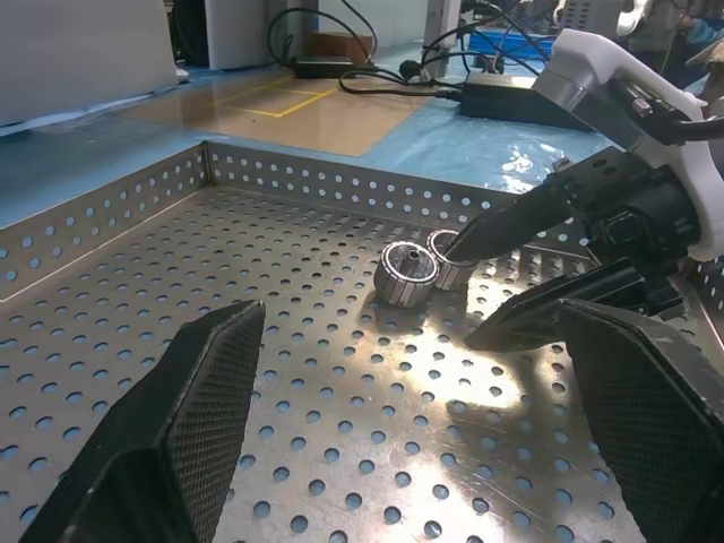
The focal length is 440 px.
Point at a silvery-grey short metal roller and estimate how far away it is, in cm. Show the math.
Pixel: (405, 274)
Opposite edges: (396, 304), (416, 243)
Size in pixels = √((416 − 396)² + (304 − 243)²) = 64 px
Physical size ≈ 3.9 cm
Distance = focal length × physical size / size in pixels = 440 × 3.9 / 64 = 26.8 cm
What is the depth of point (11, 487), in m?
0.16
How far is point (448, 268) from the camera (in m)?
0.27
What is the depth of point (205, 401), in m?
0.07
